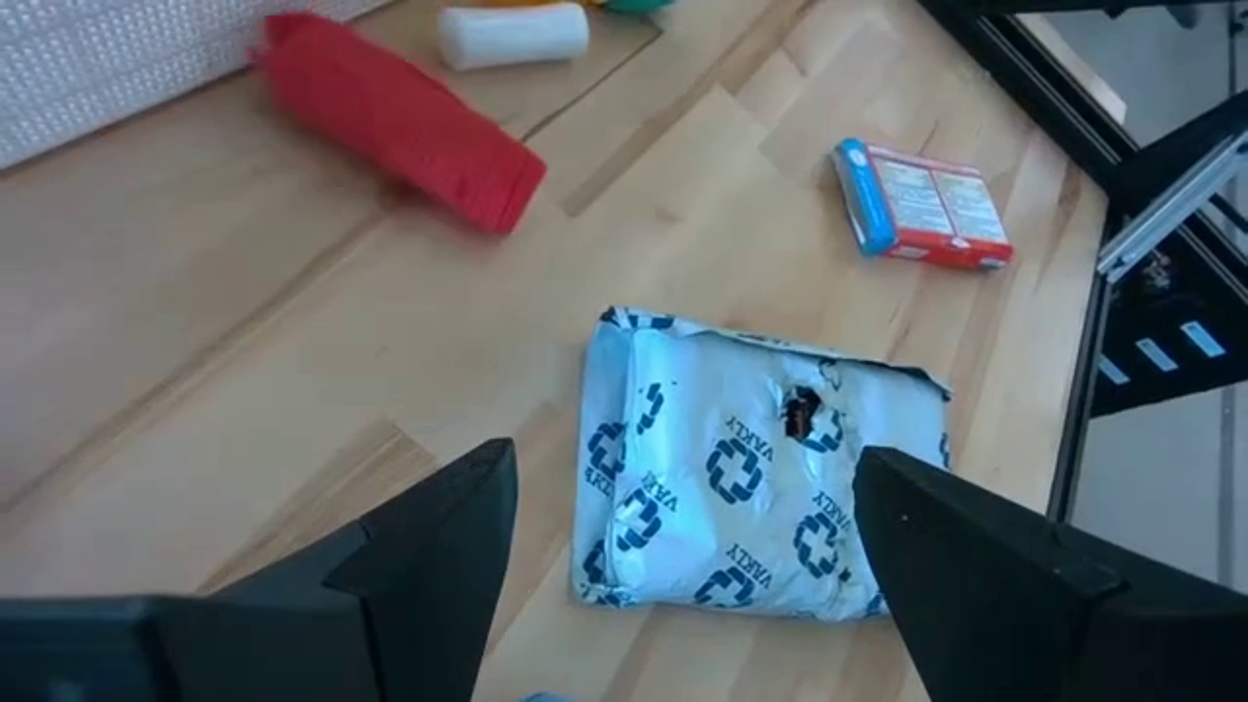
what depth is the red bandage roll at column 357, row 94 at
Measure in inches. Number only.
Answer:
10.2
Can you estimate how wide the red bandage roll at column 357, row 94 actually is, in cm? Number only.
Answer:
4.3
